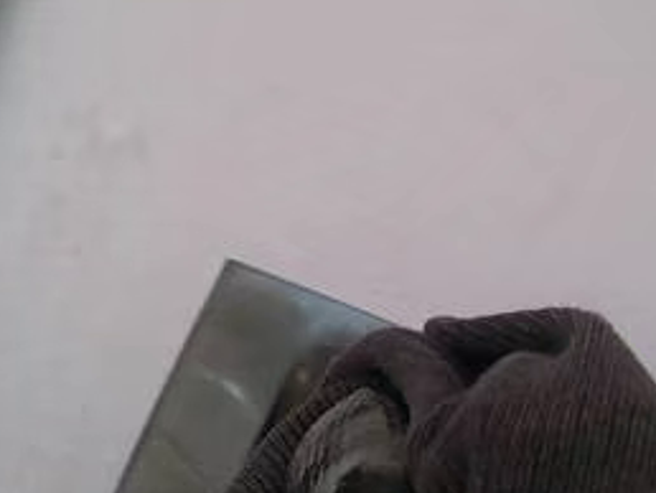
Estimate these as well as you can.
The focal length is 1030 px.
how far between the spot at pixel column 578, row 49 and the spot at pixel column 191, row 47
I need it in centimeters. -> roughly 26.0 cm
Please report the distance between the lens and the spot at pixel column 113, row 217. I need it in centimeters. -> roughly 70.2 cm
For this image, determine the depth of the spot at pixel column 191, row 47. I need it in centimeters. -> roughly 69.2 cm
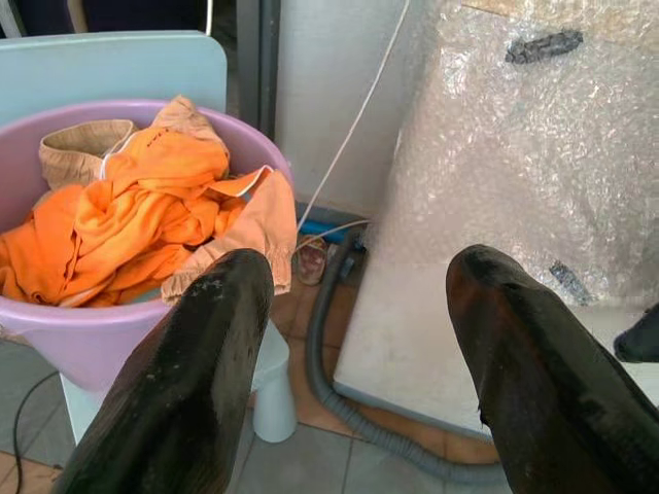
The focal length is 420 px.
how far between the spot at pixel column 538, row 326 and the spot at pixel column 624, row 234
I need it in centimeters. -> roughly 40.2 cm
Please report the distance between the lens and the spot at pixel column 269, row 234. I need it in centimeters. -> roughly 36.3 cm
For this image, determine the depth of the spot at pixel column 520, row 60. I need it in centimeters. -> roughly 34.5 cm
